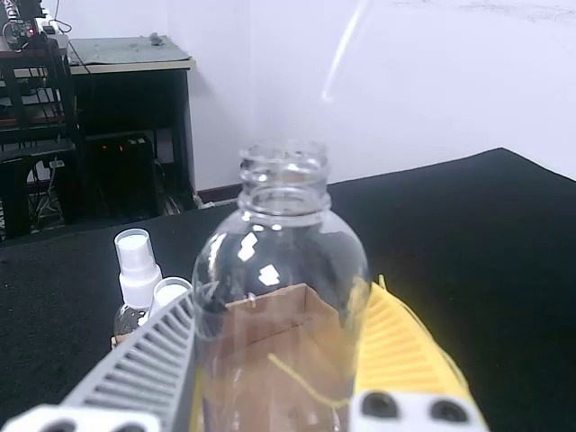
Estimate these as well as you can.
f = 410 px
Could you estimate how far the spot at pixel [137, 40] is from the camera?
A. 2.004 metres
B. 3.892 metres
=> A
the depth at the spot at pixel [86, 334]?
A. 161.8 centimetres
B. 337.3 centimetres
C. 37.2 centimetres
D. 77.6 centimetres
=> C
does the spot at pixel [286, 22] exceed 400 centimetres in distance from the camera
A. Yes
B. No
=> B
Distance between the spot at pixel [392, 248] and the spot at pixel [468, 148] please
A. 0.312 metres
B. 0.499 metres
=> B
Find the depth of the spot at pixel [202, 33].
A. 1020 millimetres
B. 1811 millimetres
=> B
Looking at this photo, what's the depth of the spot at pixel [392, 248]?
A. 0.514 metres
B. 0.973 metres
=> A
